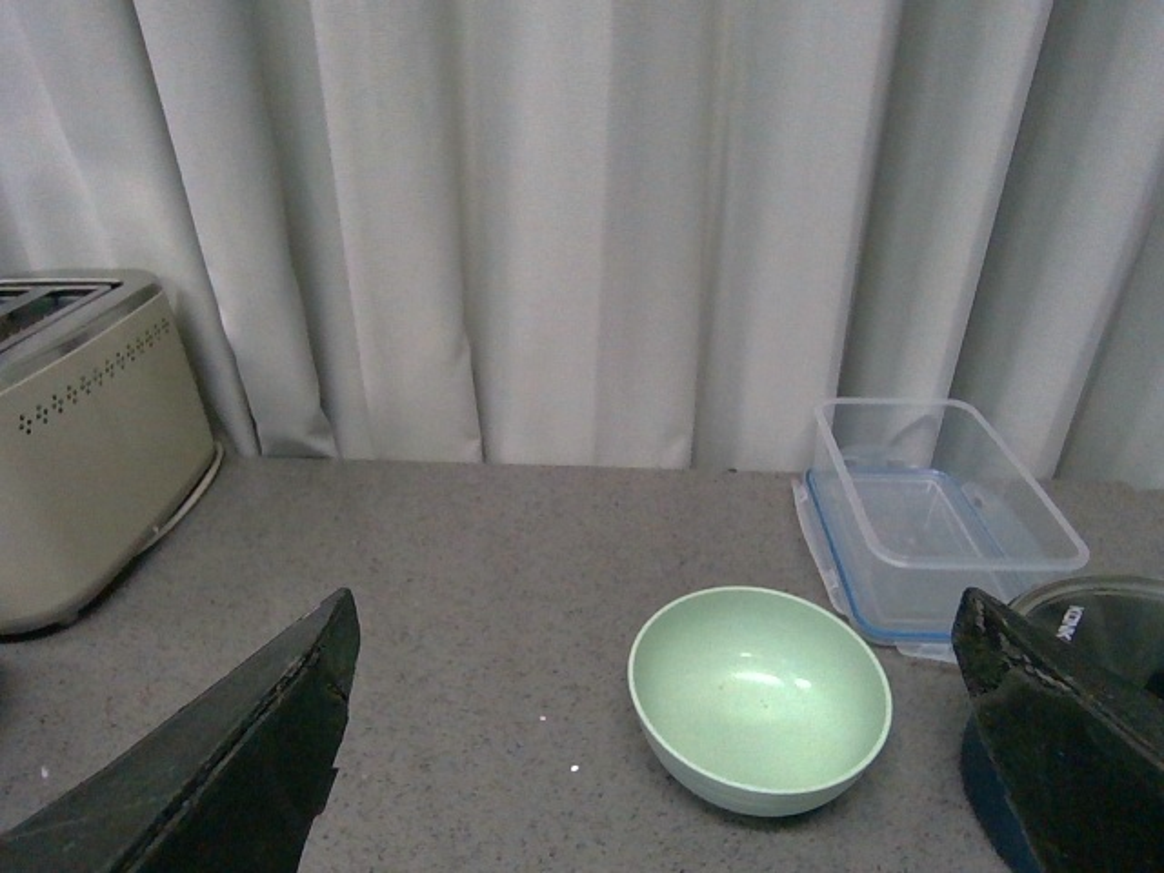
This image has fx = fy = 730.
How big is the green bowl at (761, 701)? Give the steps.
Physical span ≈ 13.4 cm
Edge pixels: (663, 605), (846, 788)
Span in pixels = √((846 - 663)² + (788 - 605)²) = 259 px
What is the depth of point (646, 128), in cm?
51.8
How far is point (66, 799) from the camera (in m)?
0.063
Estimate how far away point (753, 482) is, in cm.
64.0
